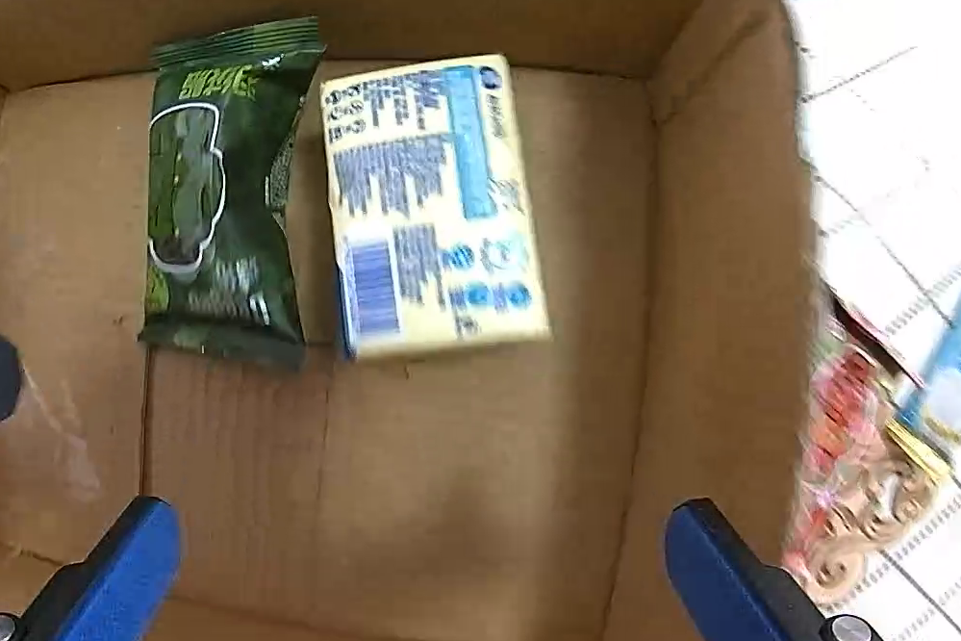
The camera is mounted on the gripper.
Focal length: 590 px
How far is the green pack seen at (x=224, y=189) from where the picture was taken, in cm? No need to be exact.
18 cm
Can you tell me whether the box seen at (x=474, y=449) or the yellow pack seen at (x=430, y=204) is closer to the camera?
The yellow pack
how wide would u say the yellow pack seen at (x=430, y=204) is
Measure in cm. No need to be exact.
6 cm
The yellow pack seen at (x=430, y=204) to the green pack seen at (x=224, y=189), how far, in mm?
66 mm
